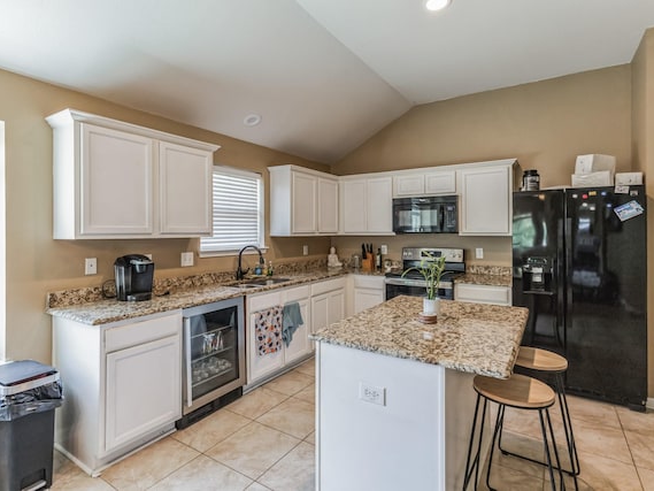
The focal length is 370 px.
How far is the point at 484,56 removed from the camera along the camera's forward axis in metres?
3.50

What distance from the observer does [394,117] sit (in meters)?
4.90

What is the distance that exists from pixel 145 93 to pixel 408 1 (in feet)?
6.86

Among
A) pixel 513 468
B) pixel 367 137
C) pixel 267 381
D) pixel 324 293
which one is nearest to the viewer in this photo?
pixel 513 468

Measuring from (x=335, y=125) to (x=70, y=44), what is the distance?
2788 mm

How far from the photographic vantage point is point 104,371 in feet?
7.19

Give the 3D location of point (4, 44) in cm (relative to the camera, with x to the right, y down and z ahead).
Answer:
(-188, -117, 216)

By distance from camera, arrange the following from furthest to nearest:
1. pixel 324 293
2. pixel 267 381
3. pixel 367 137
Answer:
pixel 367 137 → pixel 324 293 → pixel 267 381

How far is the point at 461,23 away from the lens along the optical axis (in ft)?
9.68

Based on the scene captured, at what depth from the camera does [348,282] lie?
4.62 metres

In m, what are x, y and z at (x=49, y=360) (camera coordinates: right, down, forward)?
(-1.88, 0.78, 2.52)

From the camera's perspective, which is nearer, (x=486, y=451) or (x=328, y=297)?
(x=486, y=451)

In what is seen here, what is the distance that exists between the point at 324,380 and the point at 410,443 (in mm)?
466

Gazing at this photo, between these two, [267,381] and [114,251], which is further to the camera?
[267,381]

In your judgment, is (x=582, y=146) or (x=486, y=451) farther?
(x=582, y=146)

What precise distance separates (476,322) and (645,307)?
190 centimetres

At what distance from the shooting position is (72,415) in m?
2.35

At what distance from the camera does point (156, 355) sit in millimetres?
2475

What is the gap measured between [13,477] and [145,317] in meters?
1.01

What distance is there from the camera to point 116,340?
2246 mm

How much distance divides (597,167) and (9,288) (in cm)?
465

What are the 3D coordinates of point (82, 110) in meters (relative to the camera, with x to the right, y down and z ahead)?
(-1.76, -0.97, 2.67)

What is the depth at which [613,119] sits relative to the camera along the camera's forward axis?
3.71m
